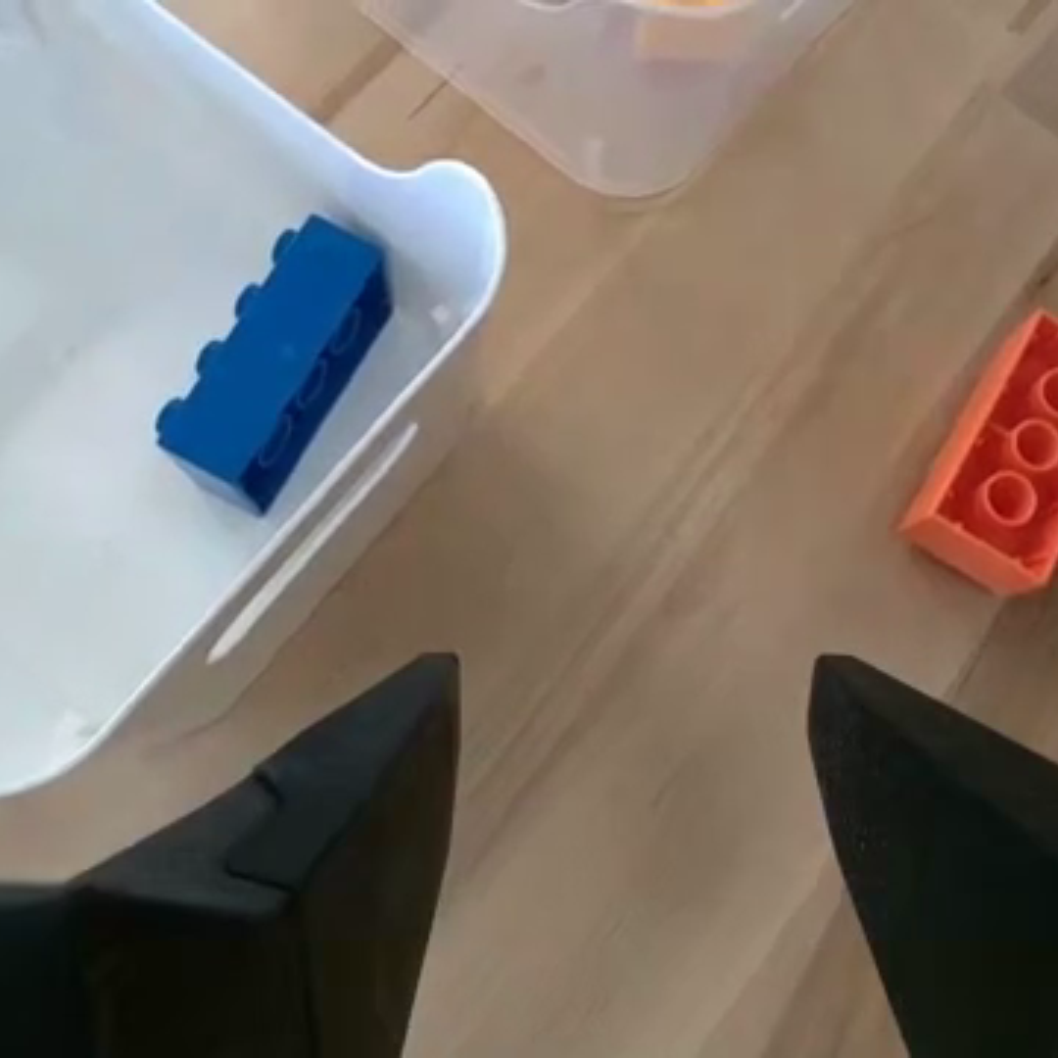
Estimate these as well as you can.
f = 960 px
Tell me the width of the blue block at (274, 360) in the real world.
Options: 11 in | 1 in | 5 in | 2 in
1 in
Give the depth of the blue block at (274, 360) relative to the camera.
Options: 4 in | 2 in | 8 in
8 in
